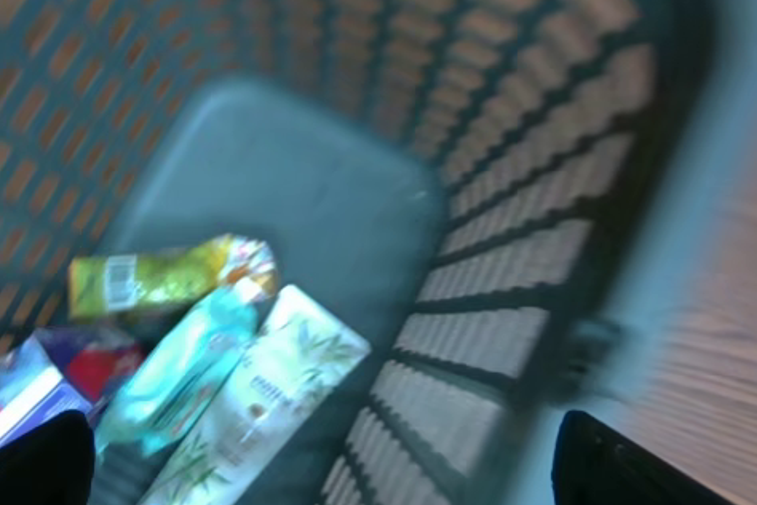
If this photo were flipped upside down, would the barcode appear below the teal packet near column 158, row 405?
yes
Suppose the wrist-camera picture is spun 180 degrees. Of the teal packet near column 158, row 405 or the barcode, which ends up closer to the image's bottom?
the barcode
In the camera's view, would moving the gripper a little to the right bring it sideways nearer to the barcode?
no
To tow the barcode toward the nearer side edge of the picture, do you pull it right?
no
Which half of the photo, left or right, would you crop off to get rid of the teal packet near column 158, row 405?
left
